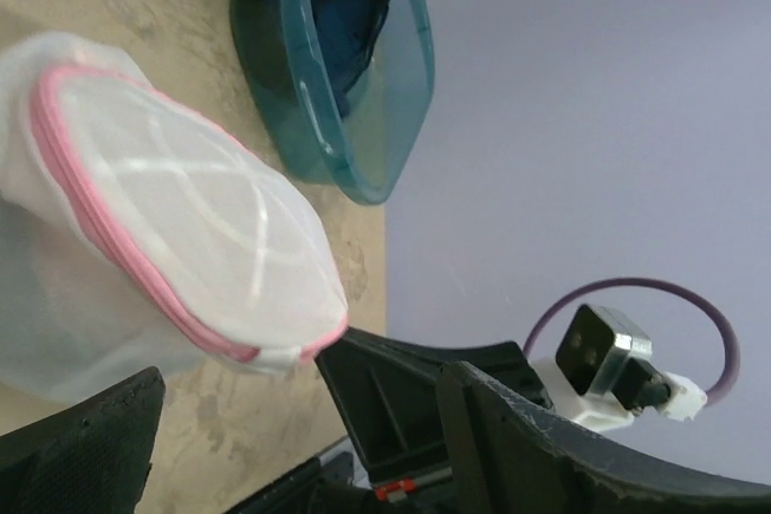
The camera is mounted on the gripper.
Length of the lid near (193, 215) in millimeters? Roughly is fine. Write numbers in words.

One hundred forty millimetres.

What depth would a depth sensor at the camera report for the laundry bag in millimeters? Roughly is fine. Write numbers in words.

One hundred sixty millimetres.

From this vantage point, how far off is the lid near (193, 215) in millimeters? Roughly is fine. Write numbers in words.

One hundred seventy-nine millimetres.

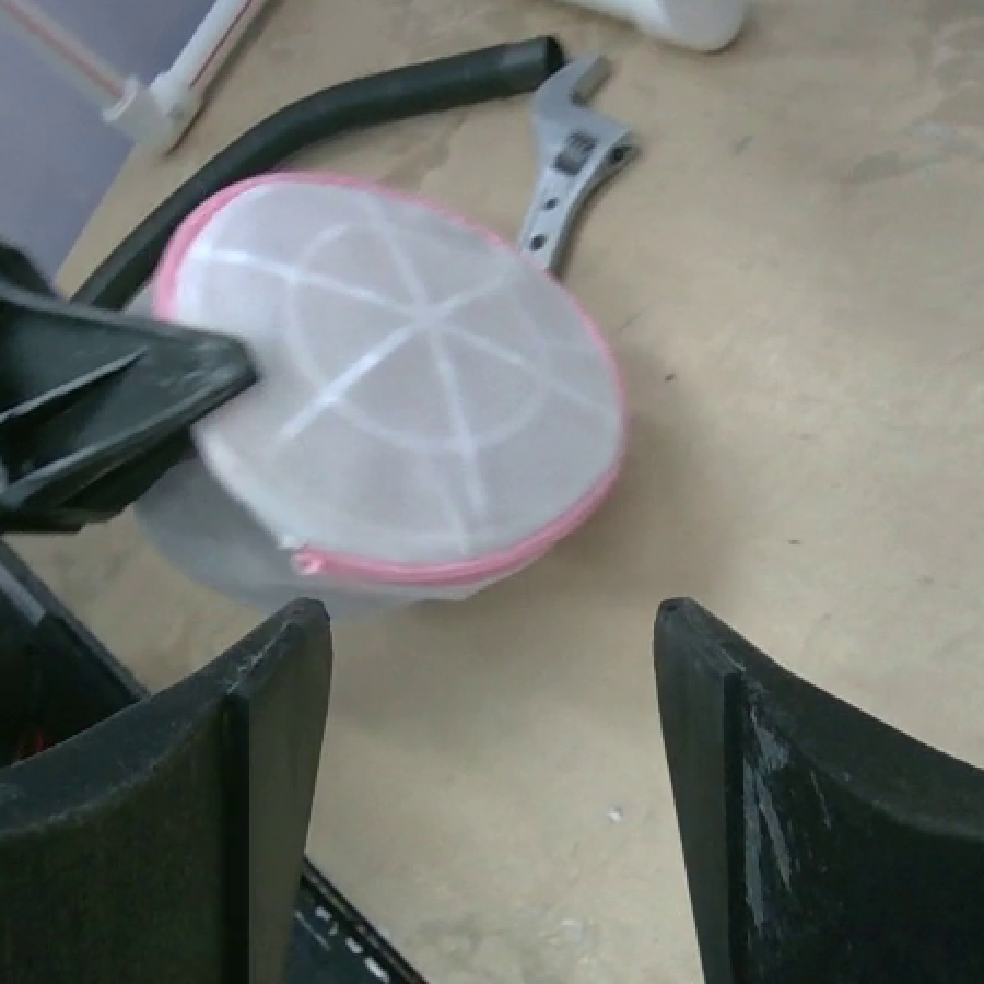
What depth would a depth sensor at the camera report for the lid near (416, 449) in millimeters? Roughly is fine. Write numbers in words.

Two hundred ninety-three millimetres.

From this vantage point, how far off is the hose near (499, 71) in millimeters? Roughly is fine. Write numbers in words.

Four hundred eighty-seven millimetres.

